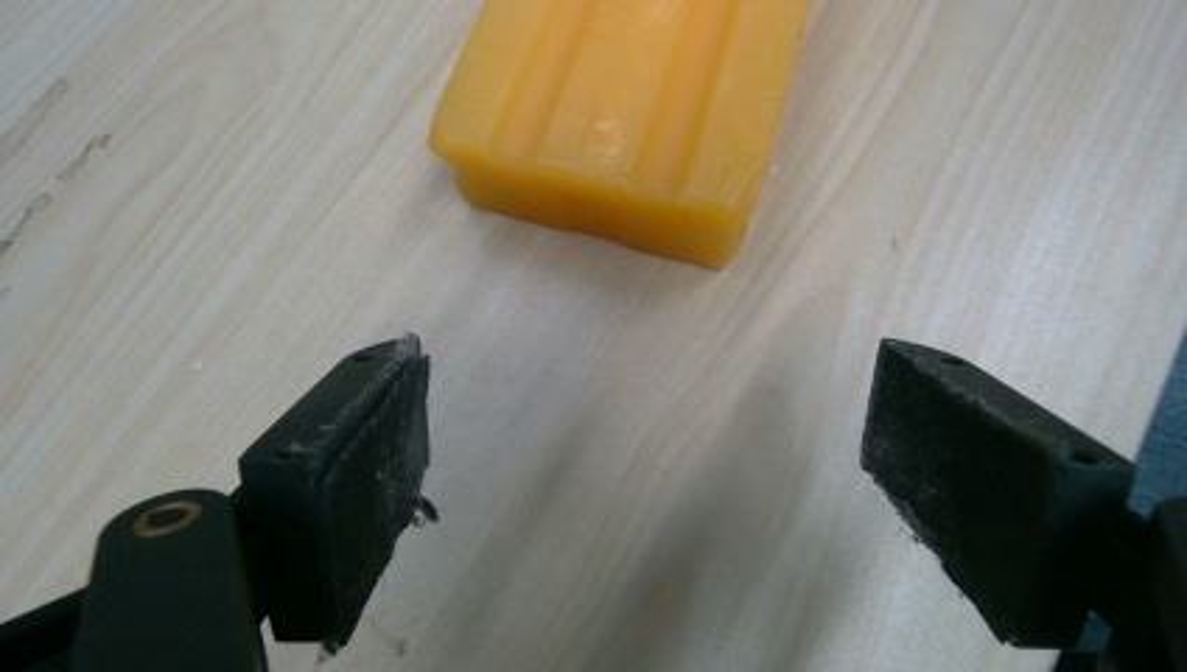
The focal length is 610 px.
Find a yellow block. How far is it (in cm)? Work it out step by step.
Position in the image: (611, 107)
Opposite edges: (461, 58), (773, 137)
Span in the image = sqrt((773 - 461)^2 + (137 - 58)^2) = 322 px
Physical span: about 6.9 cm
Distance = focal length * physical span / span in the image = 610 * 6.9 / 322 = 13.1 cm
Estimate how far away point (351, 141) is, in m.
0.167
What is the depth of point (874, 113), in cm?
15.6
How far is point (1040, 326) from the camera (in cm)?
13.8
